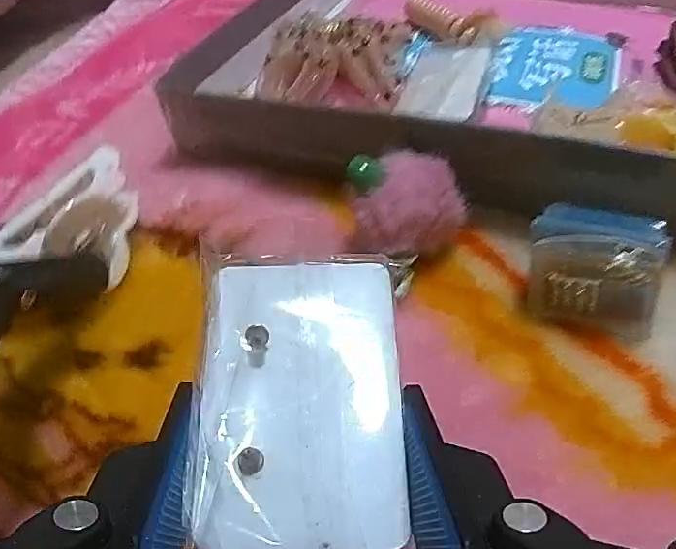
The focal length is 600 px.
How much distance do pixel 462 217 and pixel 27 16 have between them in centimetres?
60.1

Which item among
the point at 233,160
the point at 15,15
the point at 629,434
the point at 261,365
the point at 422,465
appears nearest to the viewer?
the point at 422,465

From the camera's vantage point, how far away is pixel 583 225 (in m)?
0.172

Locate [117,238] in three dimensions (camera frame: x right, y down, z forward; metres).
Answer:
(-0.085, -0.014, 0.219)

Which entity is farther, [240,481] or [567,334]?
[567,334]

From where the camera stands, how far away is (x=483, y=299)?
0.194 meters

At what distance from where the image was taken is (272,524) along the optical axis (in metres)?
0.098

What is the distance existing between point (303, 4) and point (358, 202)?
228 millimetres

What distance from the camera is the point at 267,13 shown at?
1.101 ft

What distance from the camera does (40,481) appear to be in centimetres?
17.6

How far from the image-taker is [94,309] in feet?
0.713

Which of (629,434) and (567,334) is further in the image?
(567,334)

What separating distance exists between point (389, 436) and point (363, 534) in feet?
0.062

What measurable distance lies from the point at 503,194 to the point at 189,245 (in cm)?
12.6

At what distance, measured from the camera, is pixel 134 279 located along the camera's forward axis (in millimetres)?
228

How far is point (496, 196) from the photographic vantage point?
21.9cm

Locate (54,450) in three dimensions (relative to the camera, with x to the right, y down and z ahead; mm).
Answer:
(-96, 61, 180)
